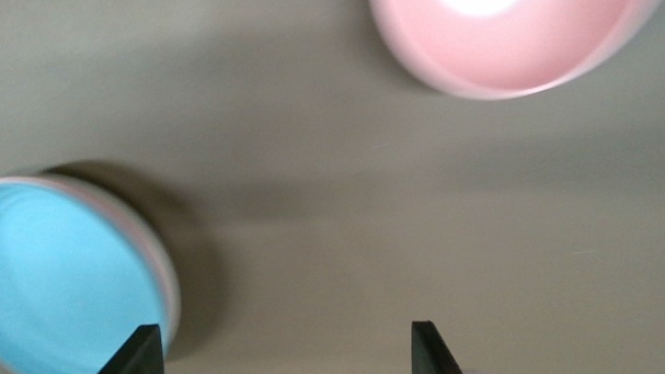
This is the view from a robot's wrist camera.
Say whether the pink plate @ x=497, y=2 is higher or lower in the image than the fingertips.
higher
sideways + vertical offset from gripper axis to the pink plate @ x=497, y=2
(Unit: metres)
0.125 metres to the right, 0.154 metres up
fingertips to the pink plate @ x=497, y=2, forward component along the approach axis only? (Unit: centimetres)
11.7 centimetres
